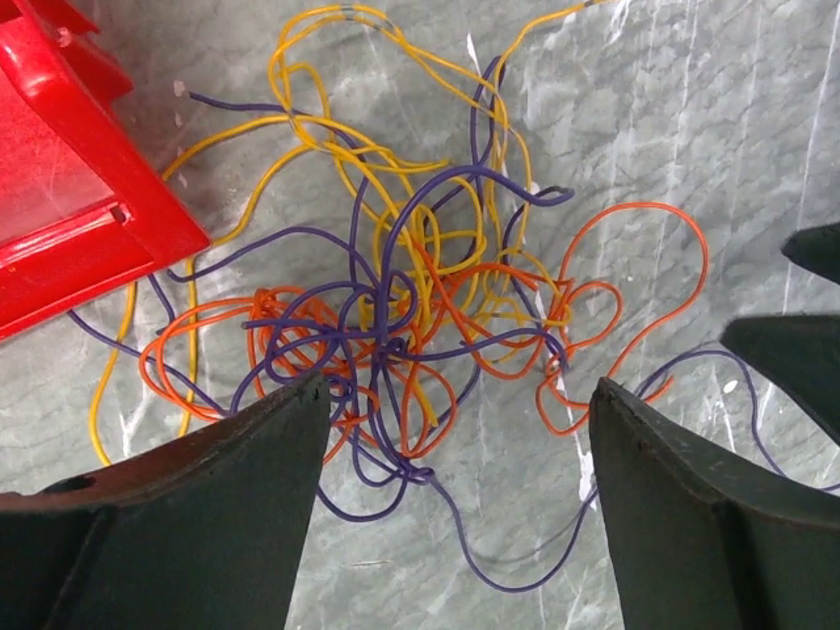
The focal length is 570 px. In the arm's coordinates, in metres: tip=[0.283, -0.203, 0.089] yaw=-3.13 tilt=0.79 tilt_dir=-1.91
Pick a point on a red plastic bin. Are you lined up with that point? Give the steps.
Red plastic bin: pixel (96, 210)
Going straight down, the gripper lands at: (405, 336)
Offset right in the image ≈ -0.088 m
Offset up in the image ≈ 0.045 m
Image right, in the arm's axes = (cos(yaw), sin(yaw)) = (cos(-3.13), sin(-3.13)) = (-1.000, -0.012)
Image up, in the arm's axes = (-sin(yaw), cos(yaw)) = (0.012, -1.000)
Move = offset right × image right + offset up × image up = -0.088 × (-1.000, -0.012) + 0.045 × (0.012, -1.000) = (0.089, -0.044) m
Target = tip + move = (0.283, -0.203) + (0.089, -0.044) = (0.372, -0.247) m
Distance to move = √(0.089² + (-0.044)²) = 0.099 m
Lined up (within 0.02 m)? 0.099 ≥ 0.02, so no
